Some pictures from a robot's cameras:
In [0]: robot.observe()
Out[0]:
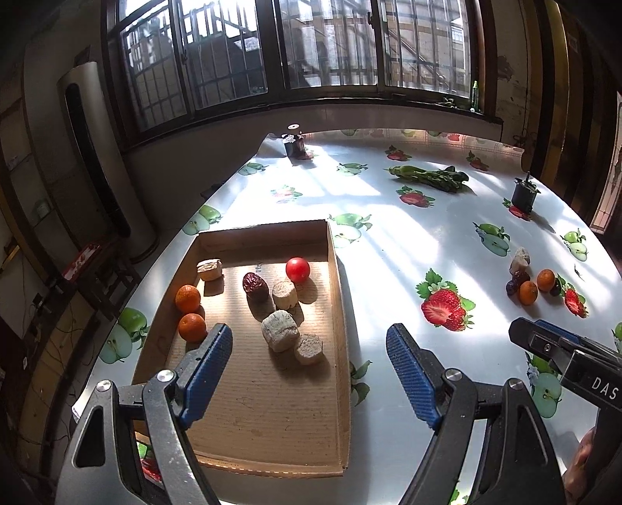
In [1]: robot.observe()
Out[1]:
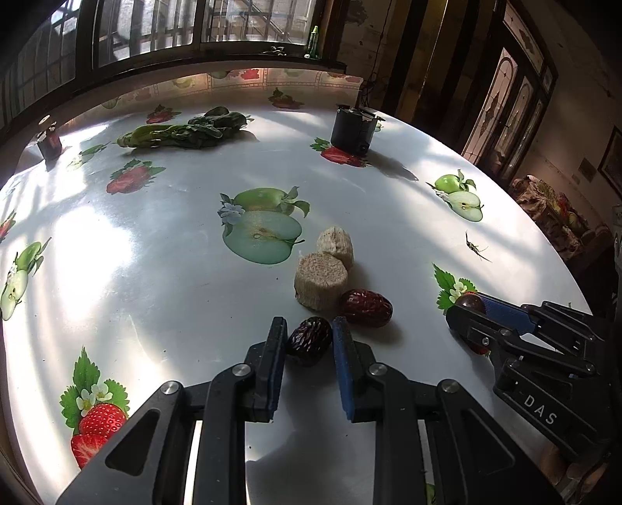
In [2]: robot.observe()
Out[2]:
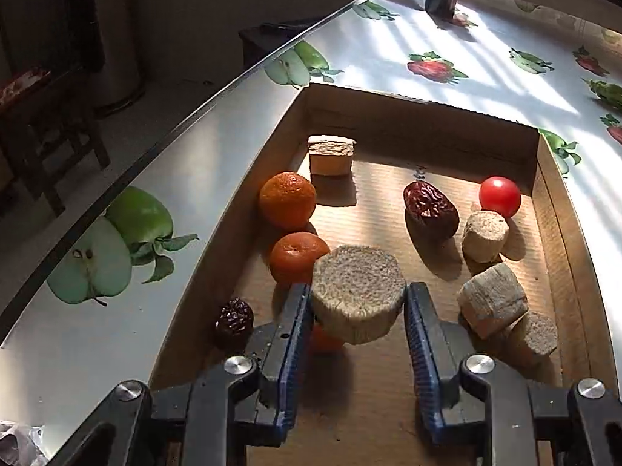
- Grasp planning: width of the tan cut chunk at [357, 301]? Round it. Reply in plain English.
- Around 3 cm across.
